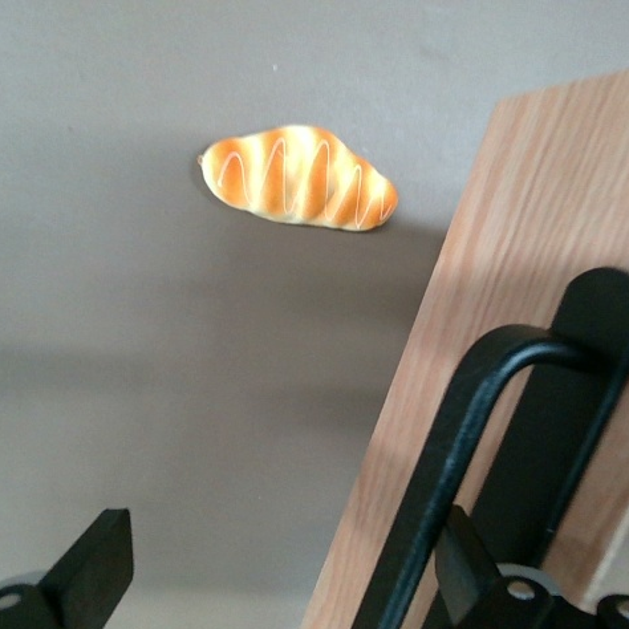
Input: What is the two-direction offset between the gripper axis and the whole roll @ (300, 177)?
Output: right 0.1 inches, then up 4.6 inches
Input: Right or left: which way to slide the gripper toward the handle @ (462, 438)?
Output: right
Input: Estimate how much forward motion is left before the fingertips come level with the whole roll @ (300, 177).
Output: about 7.1 inches
